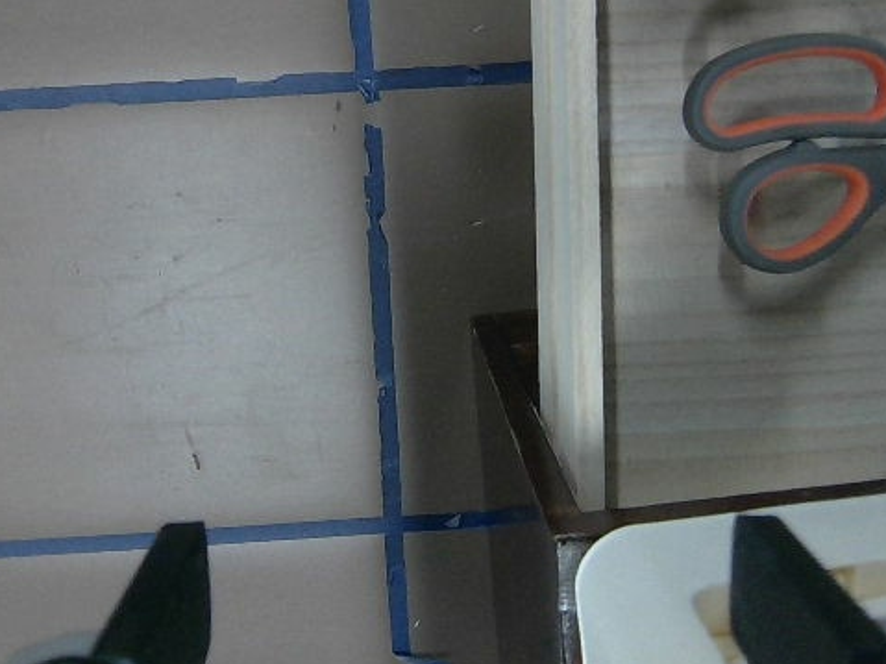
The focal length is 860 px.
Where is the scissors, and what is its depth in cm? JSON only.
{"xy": [875, 174], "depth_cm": 29.5}
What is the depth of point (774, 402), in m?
0.323
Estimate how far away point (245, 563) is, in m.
0.469
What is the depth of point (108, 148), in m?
0.421
